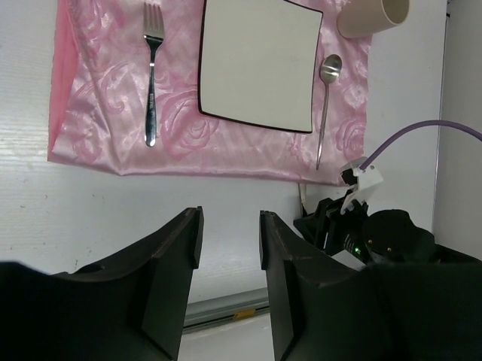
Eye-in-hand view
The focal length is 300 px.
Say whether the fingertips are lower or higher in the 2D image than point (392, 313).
Higher.
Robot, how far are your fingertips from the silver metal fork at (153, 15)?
About 360 mm.
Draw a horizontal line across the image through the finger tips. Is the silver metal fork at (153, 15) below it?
No.
